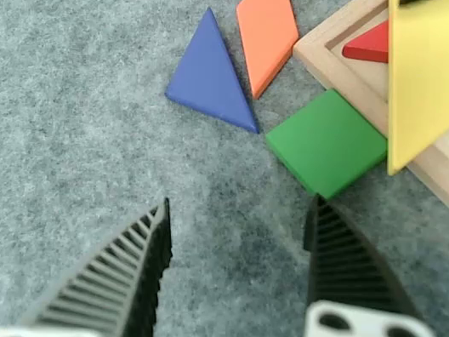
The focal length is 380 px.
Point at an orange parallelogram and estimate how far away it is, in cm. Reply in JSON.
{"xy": [267, 24], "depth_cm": 17.6}
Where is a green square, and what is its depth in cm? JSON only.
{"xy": [326, 143], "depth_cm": 15.3}
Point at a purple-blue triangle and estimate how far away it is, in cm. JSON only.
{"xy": [210, 74], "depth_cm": 17.4}
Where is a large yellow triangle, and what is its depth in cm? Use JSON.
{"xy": [433, 62], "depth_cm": 14.9}
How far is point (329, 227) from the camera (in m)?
0.11
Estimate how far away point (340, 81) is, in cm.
16.1
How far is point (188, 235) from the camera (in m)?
0.16
